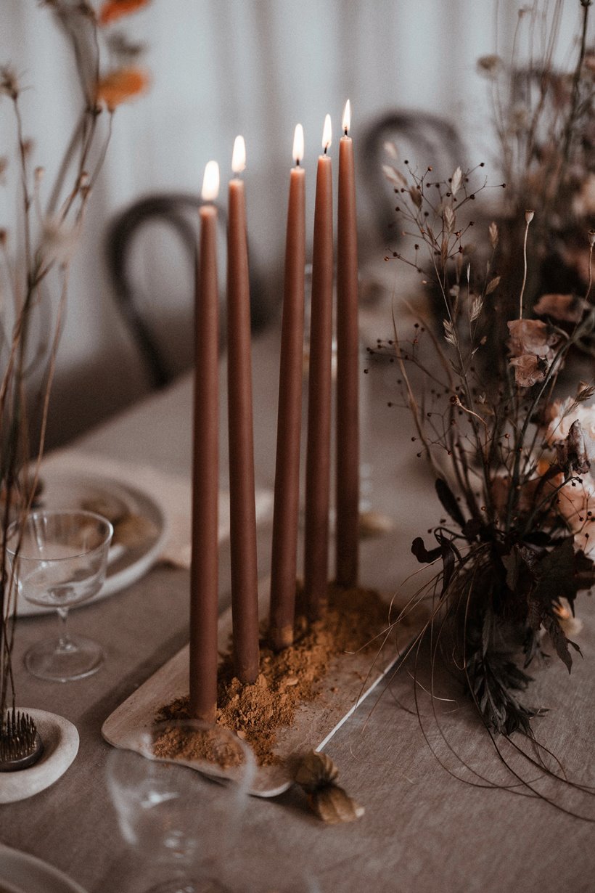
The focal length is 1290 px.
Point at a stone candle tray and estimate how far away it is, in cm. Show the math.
Location: (308, 715)
Opposite edges: (101, 729), (401, 656)
Apparent size = sqrt((401 - 101)**2 + (729 - 656)**2) = 309 px
True size ~ 18.4 cm
Distance = focal length * true size / apparent size = 1290 * 18.4 / 309 = 76.8 cm
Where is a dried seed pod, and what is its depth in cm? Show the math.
Location: (334, 806)
Opposite edges: (308, 796), (362, 814)
Apparent size = sqrt((362 - 308)**2 + (814 - 796)**2) = 57 px
True size ~ 3.1 cm
Distance = focal length * true size / apparent size = 1290 * 3.1 / 57 = 70.2 cm
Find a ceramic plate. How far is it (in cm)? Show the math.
Location: (115, 503)
Opposite edges: (76, 470), (133, 581)
Apparent size = sqrt((133 - 76)**2 + (581 - 470)**2) = 125 px
True size ~ 9.8 cm
Distance = focal length * true size / apparent size = 1290 * 9.8 / 125 = 101.1 cm
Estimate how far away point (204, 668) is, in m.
0.73
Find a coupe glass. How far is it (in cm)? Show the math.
Location: (59, 583)
Opposite edges: (58, 512), (65, 682)
Apparent size = sqrt((65 - 58)**2 + (682 - 512)**2) = 170 px
True size ~ 10.9 cm
Distance = focal length * true size / apparent size = 1290 * 10.9 / 170 = 82.7 cm
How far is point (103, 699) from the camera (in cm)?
79.6
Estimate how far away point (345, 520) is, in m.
0.84
